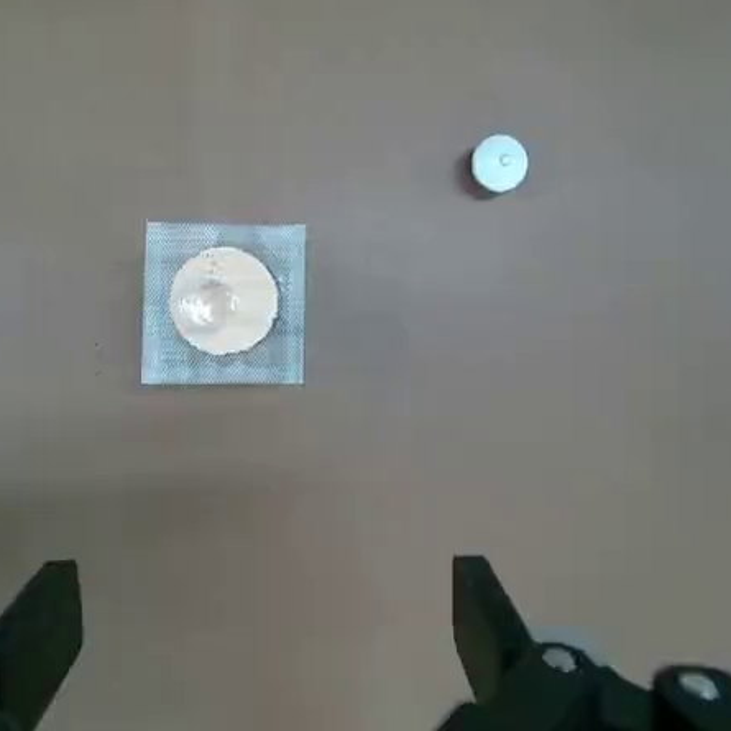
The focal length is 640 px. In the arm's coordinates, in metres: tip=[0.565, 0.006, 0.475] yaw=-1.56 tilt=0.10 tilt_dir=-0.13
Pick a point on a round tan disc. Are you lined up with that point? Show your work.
Round tan disc: at (224, 291)
Spot straight below the gripper: (294, 385)
Error right in the image ~ -0.052 m
Error up in the image ~ 0.085 m
Image right, in the arm's axes = (cos(yaw), sin(yaw)) = (cos(-1.56), sin(-1.56)) = (0.011, -1.000)
Image up, in the arm's axes = (-sin(yaw), cos(yaw)) = (1.000, 0.011)
Move = error right * image right + error up * image up = -0.052 * (0.011, -1.000) + 0.085 * (1.000, 0.011) = (0.084, 0.053) m
Target = tip + move = (0.565, 0.006) + (0.084, 0.053) = (0.649, 0.059) m
Length of the move = sqrt(0.084**2 + 0.053**2) = 0.099 m
Lined up (within 0.02 m)? 0.099 >= 0.02, so no
